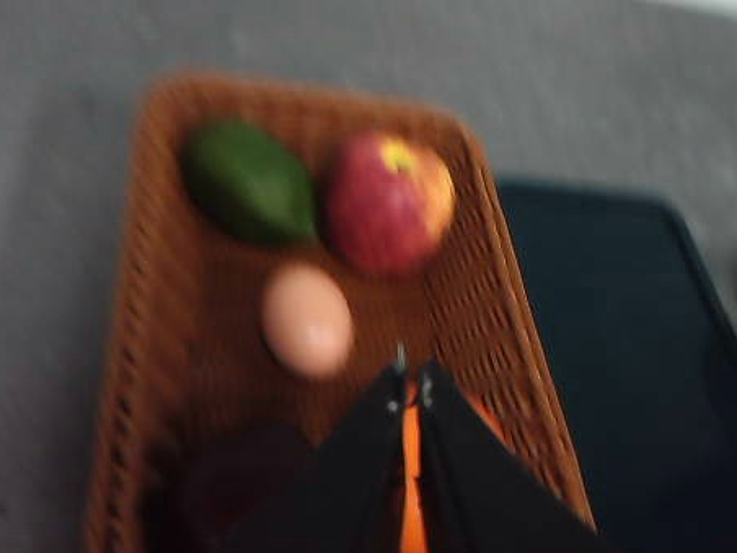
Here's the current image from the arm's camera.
<question>Poking the green fruit at pixel (x=243, y=176) so it moves toward the image's vertical centre line: left or right side?</question>
<answer>Left</answer>
<question>If this photo were mirrored left to right, would the part of the basket at pixel (x=193, y=372) end up on the left half?</question>
<answer>No</answer>
<question>Panning which way, right or left, would be sensible if you want the basket at pixel (x=193, y=372) centred in the shot?</question>
<answer>Left</answer>
